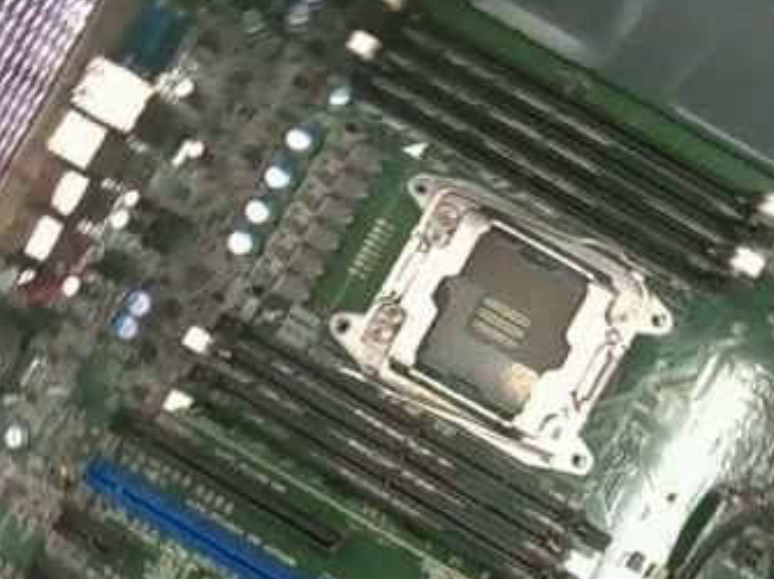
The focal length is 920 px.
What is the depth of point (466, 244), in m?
0.316
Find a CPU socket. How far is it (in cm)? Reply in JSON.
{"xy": [504, 320], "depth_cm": 31.7}
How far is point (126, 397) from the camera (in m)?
0.325
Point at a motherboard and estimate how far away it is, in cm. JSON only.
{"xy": [420, 330], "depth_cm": 31.4}
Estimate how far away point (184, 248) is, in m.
0.325
